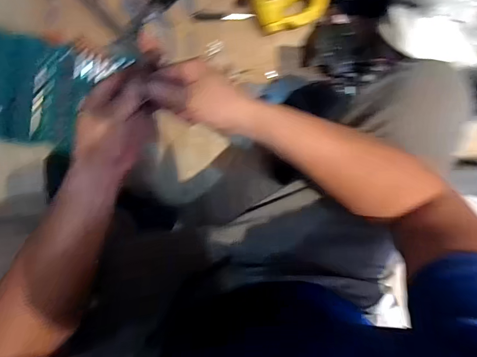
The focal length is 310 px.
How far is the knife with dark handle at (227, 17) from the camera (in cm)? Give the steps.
Edge pixels: (191, 16), (254, 17)
True span ≈ 15.3 cm
Span in pixels = √((254 - 191)² + (17 - 16)²) = 63 px
Distance from the camera = focal length × true span / span in pixels = 310 × 15.3 / 63 = 75.3 cm
